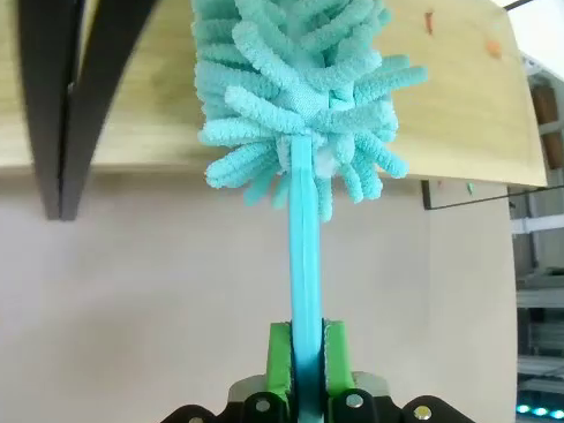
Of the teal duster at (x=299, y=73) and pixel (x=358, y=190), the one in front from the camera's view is the teal duster at (x=299, y=73).
